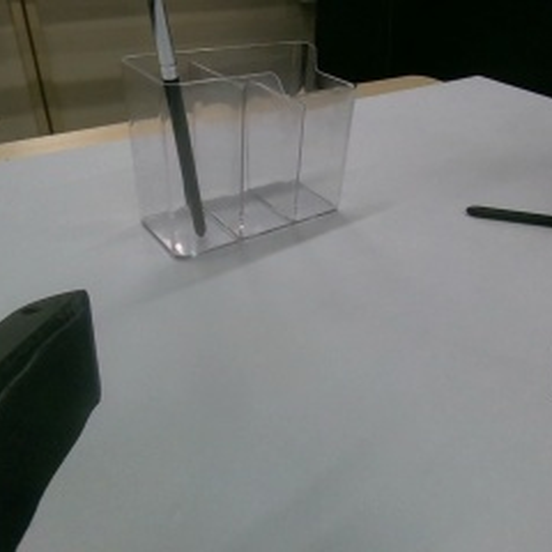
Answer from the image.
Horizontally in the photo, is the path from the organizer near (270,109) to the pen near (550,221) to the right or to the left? right
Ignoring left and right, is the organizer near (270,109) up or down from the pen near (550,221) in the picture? up
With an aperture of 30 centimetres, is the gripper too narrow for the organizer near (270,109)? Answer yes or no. no
